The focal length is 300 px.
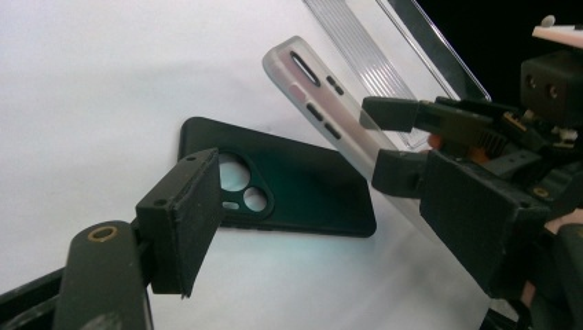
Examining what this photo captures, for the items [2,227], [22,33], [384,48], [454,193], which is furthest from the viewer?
[384,48]

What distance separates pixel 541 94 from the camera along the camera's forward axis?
0.543 feet

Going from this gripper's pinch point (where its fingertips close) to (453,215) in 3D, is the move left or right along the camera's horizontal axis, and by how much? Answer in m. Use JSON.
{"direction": "right", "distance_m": 0.038}

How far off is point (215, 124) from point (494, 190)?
0.18 meters

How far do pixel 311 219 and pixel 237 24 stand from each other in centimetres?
20.7

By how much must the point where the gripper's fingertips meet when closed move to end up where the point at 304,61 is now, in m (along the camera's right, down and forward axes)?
(-0.002, -0.066, 0.072)

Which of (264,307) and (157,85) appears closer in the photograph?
(264,307)

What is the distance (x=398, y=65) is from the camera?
429 mm

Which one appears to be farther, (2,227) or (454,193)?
(2,227)

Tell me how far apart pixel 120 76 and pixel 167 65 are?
0.121 feet

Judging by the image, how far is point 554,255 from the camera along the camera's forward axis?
6.2cm

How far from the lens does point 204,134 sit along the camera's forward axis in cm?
20.8

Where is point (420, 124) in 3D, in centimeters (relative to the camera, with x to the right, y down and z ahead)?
(9.7, -3.1, 22.5)

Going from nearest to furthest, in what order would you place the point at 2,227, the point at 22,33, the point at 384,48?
the point at 2,227 < the point at 22,33 < the point at 384,48

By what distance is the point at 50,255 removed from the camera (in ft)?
0.47

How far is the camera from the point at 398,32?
18.92 inches

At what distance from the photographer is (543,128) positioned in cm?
16.9

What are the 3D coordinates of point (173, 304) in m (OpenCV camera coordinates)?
(-0.064, 0.076, 0.162)

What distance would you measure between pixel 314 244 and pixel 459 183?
0.500 feet

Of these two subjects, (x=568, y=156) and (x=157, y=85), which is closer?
(x=568, y=156)

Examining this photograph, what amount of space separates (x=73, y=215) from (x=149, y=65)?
122 millimetres

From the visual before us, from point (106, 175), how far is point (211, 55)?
13.8 centimetres

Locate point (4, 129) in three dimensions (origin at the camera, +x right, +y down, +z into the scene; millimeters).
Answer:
(-154, -19, 159)

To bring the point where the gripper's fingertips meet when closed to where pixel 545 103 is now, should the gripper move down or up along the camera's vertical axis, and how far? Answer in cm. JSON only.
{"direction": "up", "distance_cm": 3.6}

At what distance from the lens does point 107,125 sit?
0.614ft

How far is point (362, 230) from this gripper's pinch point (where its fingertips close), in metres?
0.15

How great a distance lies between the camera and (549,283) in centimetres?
6.4
